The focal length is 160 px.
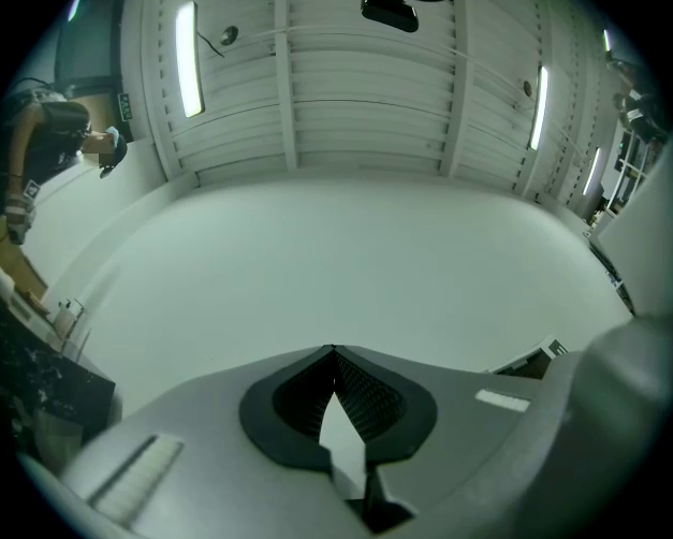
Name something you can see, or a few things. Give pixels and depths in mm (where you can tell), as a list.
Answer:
- slatted white ceiling [355, 104]
- plain white wall [345, 264]: 517 mm

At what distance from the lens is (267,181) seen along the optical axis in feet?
4.04

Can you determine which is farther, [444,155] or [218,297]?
[444,155]

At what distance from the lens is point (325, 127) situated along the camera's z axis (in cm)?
135.9

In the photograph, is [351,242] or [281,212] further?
[281,212]

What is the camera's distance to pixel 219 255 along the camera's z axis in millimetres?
555

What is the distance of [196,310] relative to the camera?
0.38 meters

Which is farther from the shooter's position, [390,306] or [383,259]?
[383,259]

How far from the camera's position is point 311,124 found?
4.340ft

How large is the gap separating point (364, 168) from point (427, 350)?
6.345 ft

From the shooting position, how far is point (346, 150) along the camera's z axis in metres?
1.55

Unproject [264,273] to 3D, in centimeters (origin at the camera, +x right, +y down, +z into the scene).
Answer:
(-22.9, 1.2, 48.9)

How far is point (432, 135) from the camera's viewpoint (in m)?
1.42

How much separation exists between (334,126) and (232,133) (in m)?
1.10

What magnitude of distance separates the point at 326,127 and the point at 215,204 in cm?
133.8

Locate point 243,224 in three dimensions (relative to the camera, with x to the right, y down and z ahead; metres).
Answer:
(-0.461, -0.221, 0.720)

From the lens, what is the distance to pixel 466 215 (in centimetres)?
84.0

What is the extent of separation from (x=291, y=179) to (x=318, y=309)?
124.5 cm
